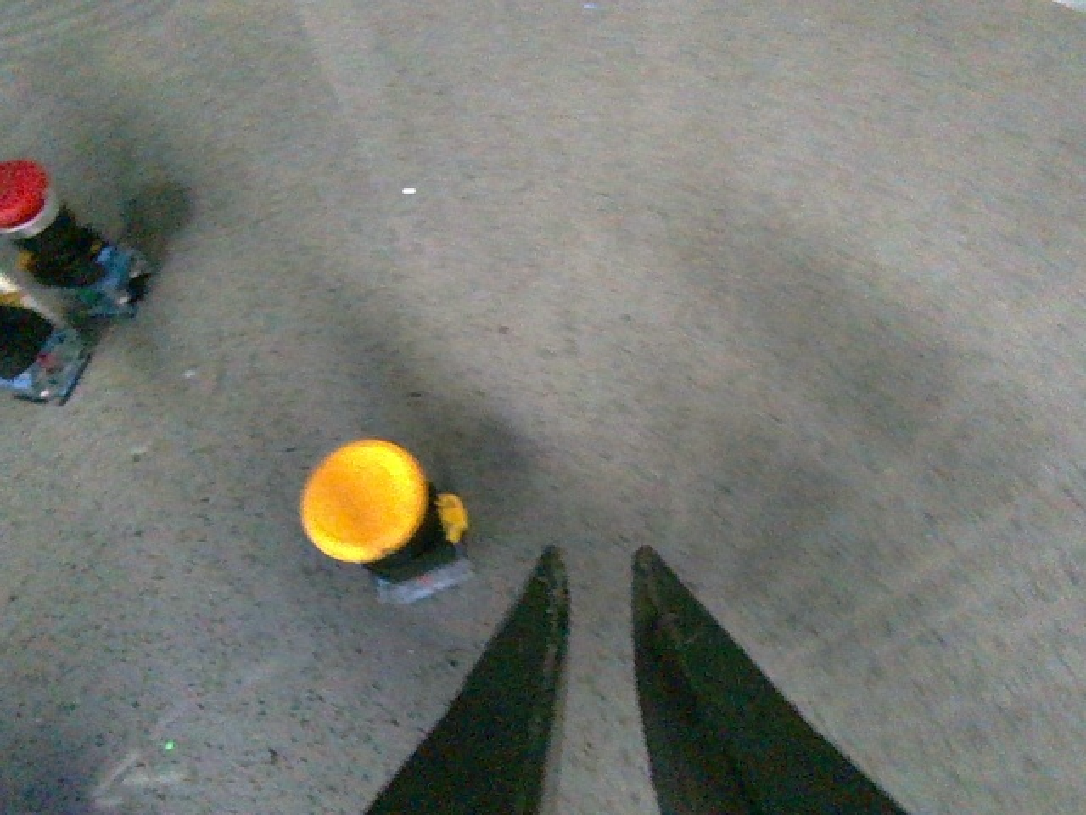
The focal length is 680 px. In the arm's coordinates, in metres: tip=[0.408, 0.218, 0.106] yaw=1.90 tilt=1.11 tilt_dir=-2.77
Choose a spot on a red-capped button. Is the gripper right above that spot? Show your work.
Red-capped button: at (24, 182)
Going straight down, the gripper lands at: (598, 732)
Gap right in the image ≈ -0.250 m
Gap up in the image ≈ 0.215 m
Image right, in the arm's axes = (cos(yaw), sin(yaw)) = (cos(1.90), sin(1.90)) = (-0.323, 0.946)
Image up, in the arm's axes = (-sin(yaw), cos(yaw)) = (-0.946, -0.323)
Move = gap right · image right + gap up · image up = -0.250 · (-0.323, 0.946) + 0.215 · (-0.946, -0.323) = (-0.123, -0.306) m
New position = tip + move = (0.408, 0.218) + (-0.123, -0.306) = (0.285, -0.088) m
Length of the move = √((-0.123)² + (-0.306)²) = 0.330 m
Lined up (within 0.02 m)? 0.330 ≥ 0.02, so no
